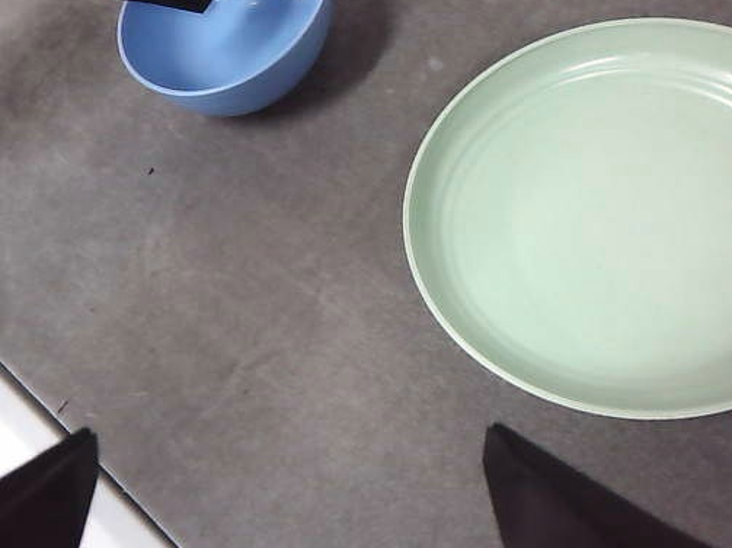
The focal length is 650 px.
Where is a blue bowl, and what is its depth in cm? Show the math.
Location: (226, 60)
Opposite edges: (118, 29), (326, 29)
Size in pixels = 326 - 118 = 208 px
Real size ≈ 13.1 cm
Distance from the camera = focal length × real size / size in pixels = 650 × 13.1 / 208 = 40.9 cm
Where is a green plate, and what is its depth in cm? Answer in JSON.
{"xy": [575, 211], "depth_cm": 32.6}
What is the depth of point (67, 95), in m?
0.481
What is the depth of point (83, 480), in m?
0.115
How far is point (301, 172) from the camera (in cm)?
39.0
